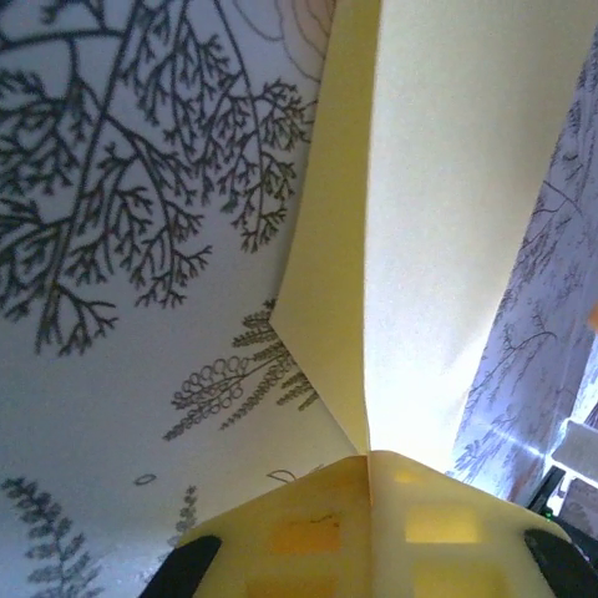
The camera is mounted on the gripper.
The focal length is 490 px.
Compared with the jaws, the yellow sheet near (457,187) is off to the right.
